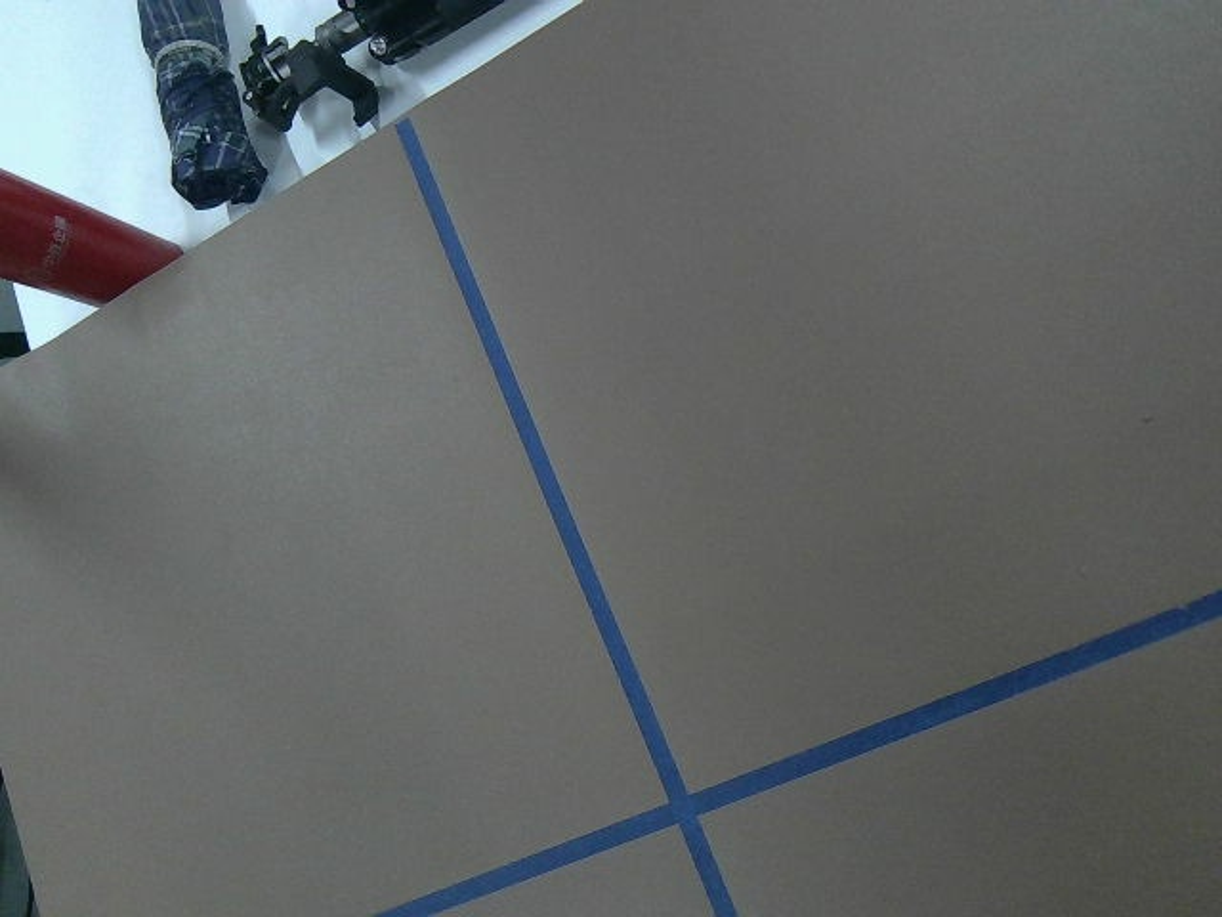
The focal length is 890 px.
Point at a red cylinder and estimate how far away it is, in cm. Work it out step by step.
Location: (62, 247)
Edge pixels: (57, 291), (92, 208)
Span in the image = √((92 − 57)² + (291 − 208)²) = 90 px
True span ≈ 5.9 cm
Distance from the camera = focal length × true span / span in the image = 890 × 5.9 / 90 = 58.3 cm
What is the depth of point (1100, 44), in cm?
40.0
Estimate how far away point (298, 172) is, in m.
0.65
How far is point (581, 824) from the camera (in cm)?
43.8
